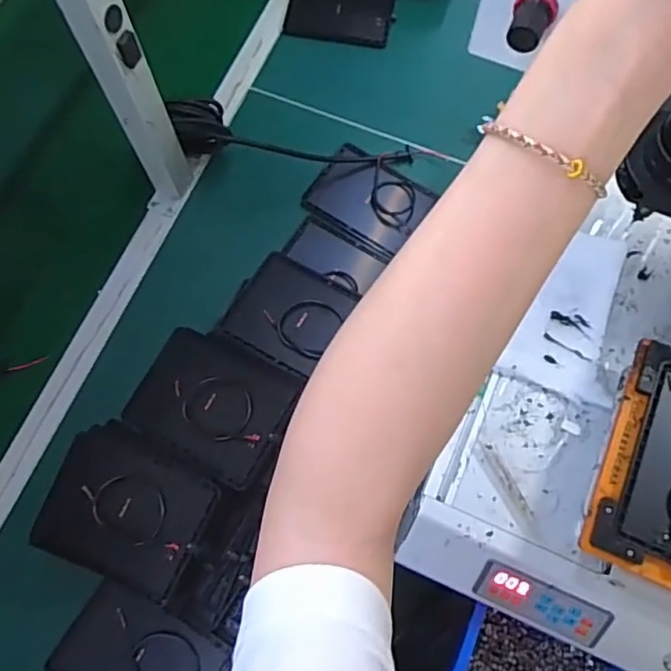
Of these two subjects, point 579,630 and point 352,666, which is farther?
point 579,630

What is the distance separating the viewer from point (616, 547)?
48.6cm

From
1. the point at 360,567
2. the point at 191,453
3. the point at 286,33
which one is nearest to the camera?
the point at 360,567

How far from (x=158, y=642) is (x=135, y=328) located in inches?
15.31

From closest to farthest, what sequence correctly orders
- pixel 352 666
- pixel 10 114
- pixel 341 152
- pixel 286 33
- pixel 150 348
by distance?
pixel 352 666, pixel 150 348, pixel 341 152, pixel 286 33, pixel 10 114

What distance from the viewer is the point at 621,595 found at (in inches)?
20.74

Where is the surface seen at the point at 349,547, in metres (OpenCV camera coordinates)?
(0.006, 0.086, 0.241)

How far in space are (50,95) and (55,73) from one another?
4.8 centimetres

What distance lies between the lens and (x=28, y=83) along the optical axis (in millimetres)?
1194

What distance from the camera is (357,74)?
95.1 cm

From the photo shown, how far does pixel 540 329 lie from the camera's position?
0.59 meters

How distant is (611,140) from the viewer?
20.1cm

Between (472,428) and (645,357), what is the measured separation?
0.550 ft

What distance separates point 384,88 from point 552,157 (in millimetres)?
806

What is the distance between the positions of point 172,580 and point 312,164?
1.921 ft

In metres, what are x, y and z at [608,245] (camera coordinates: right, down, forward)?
(0.286, -0.094, 0.622)

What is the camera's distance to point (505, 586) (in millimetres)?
546

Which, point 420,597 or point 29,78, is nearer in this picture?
point 420,597

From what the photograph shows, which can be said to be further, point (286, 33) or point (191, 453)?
point (286, 33)

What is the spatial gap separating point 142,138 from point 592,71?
0.67 m

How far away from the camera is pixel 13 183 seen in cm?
95.1

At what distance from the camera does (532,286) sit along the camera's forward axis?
8.93 inches

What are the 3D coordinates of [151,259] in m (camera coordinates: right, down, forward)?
(-0.256, -0.106, 0.830)
